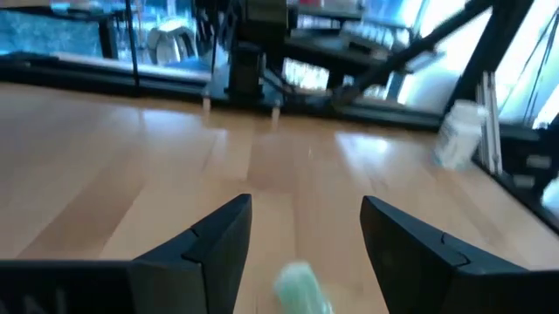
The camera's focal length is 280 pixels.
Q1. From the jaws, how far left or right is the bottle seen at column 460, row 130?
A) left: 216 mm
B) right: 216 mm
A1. B

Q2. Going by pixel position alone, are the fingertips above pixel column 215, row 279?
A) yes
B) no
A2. A

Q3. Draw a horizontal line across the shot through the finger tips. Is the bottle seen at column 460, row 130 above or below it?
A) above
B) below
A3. A

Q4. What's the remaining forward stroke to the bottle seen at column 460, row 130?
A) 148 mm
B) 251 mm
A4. B

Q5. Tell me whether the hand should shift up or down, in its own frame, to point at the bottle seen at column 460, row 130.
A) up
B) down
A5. B

